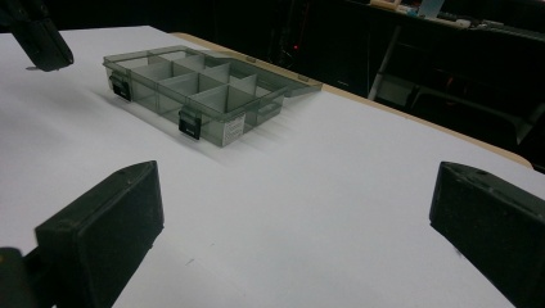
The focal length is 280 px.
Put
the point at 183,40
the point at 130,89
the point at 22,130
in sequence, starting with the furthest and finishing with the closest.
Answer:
the point at 183,40 → the point at 130,89 → the point at 22,130

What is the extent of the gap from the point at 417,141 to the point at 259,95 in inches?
9.11

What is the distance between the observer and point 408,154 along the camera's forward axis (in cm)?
35.3

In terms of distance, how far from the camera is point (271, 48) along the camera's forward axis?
6.320 feet

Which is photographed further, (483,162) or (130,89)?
(483,162)

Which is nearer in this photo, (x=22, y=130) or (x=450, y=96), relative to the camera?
(x=22, y=130)

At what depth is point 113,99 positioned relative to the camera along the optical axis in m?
0.340

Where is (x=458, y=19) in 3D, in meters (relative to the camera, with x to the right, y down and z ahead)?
(0.746, -0.537, 1.110)

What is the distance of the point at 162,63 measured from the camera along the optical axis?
14.24 inches

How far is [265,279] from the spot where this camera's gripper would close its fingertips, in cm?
10.3

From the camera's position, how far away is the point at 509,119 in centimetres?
124.5

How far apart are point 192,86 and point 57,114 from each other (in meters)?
0.146

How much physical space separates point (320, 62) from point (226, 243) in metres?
1.934

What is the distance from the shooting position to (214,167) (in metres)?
0.266

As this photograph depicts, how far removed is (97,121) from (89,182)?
0.102 m

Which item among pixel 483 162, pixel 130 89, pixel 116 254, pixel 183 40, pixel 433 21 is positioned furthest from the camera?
pixel 433 21

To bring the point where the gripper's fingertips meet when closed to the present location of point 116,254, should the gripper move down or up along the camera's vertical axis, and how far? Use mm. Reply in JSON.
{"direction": "down", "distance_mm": 16}

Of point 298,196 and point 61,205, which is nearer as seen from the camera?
point 61,205

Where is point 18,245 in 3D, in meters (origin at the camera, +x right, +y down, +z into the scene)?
(-0.156, 0.057, 0.171)

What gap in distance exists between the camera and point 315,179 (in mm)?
279

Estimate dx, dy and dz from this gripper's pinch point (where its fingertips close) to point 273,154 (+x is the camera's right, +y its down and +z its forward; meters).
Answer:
(-0.008, -0.005, 0.188)

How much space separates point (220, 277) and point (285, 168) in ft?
0.438

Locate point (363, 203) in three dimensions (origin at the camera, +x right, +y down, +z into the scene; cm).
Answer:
(8.5, 4.6, 26.0)

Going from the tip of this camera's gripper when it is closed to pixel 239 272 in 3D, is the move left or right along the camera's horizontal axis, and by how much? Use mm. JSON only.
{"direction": "left", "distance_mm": 30}

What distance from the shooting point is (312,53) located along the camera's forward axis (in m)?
1.965

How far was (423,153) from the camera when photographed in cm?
36.4
